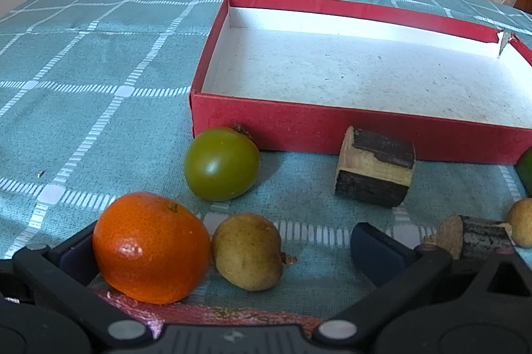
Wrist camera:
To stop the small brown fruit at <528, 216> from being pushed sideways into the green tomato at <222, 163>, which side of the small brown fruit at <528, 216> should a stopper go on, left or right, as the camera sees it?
Left
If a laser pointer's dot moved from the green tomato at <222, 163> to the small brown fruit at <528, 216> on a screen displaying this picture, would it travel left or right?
Right
